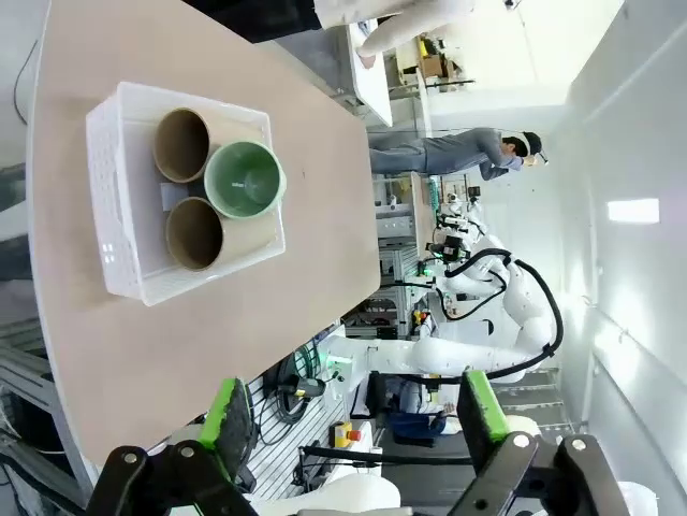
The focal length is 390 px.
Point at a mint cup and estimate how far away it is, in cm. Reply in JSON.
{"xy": [245, 182], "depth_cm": 43.6}
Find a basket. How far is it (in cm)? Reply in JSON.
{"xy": [111, 214], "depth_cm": 33.7}
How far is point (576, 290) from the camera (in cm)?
382.7
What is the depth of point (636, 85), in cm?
207.1
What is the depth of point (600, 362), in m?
3.167
